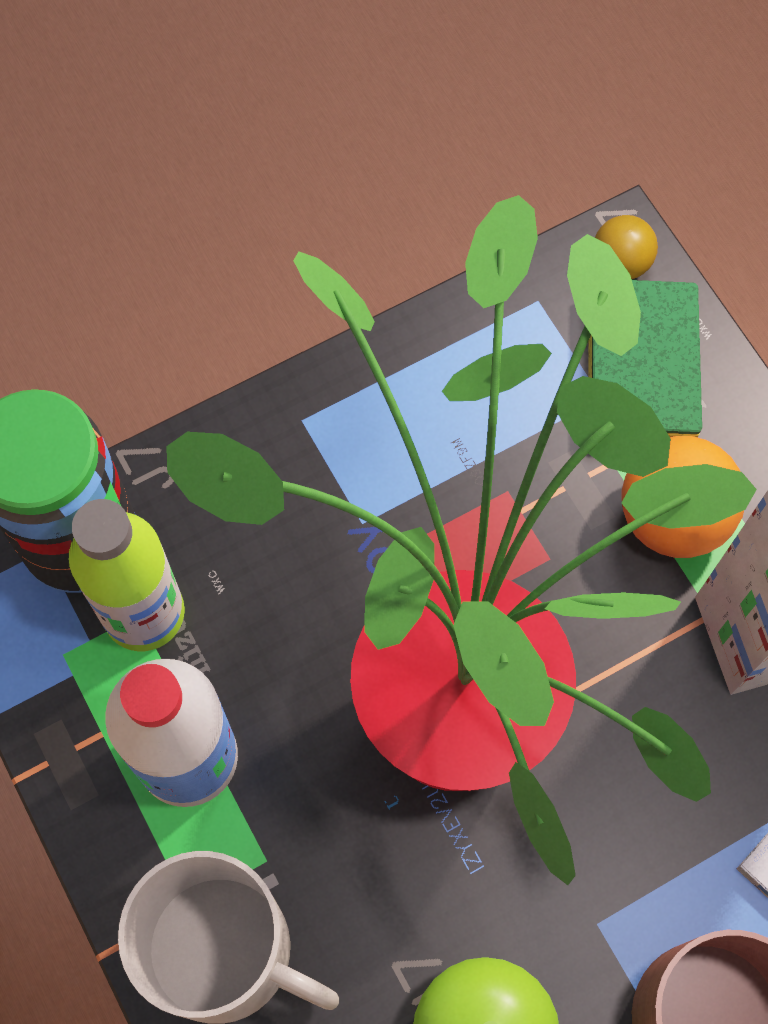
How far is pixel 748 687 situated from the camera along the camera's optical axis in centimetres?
94.2

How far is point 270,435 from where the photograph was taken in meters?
1.007

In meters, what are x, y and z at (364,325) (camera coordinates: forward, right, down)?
(0.708, -0.009, -0.085)

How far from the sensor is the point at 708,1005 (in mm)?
884

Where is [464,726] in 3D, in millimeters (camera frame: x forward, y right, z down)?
(830, 43, 115)

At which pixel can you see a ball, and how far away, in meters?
[630,242], 1.010 meters

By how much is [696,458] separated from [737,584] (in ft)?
0.294

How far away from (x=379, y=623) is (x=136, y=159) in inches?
56.92

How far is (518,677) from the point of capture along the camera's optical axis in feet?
2.106

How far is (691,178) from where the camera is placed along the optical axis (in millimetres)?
2035

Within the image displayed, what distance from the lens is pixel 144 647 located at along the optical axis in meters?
0.949

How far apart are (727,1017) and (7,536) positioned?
19.52 inches

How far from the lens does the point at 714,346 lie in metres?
1.031

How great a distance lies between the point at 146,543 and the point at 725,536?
0.350 metres

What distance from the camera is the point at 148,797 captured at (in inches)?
36.46

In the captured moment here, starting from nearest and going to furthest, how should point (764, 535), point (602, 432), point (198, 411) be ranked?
point (602, 432), point (764, 535), point (198, 411)

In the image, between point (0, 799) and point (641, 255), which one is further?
point (0, 799)

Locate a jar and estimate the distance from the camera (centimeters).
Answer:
(50, 479), 83.1 centimeters

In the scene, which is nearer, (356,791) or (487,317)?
(356,791)
